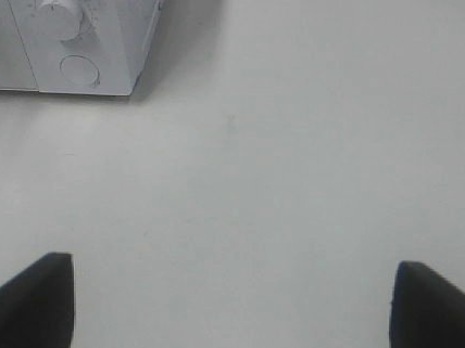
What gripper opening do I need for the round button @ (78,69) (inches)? 1.4
